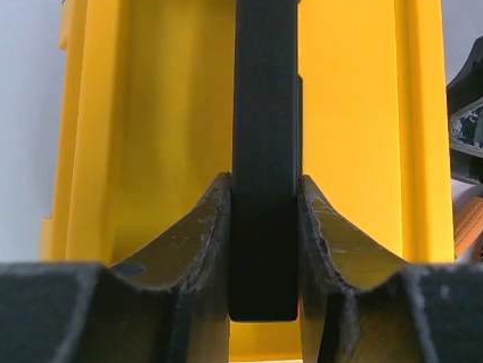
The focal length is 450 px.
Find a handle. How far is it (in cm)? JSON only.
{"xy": [267, 29], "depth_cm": 13.1}
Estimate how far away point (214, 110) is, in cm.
17.3
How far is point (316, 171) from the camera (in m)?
0.167
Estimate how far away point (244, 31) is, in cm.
13.1
